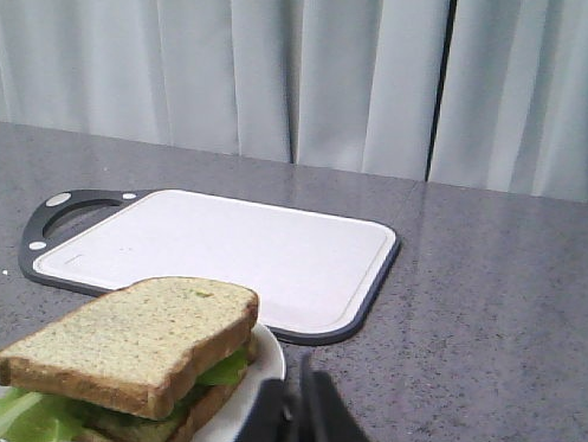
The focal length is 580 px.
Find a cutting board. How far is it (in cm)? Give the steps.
Location: (315, 268)
Edge pixels: (25, 230), (377, 289)
Apparent size = √((377 − 25)² + (289 − 230)²) = 357 px
Physical size ≈ 35.7 cm
Depth = focal length × physical size / apparent size = 580 × 35.7 / 357 = 58.0 cm
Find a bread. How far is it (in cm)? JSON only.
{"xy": [128, 352], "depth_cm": 31.7}
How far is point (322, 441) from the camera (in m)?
0.087
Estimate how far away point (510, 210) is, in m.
0.706
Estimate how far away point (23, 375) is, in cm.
31.4
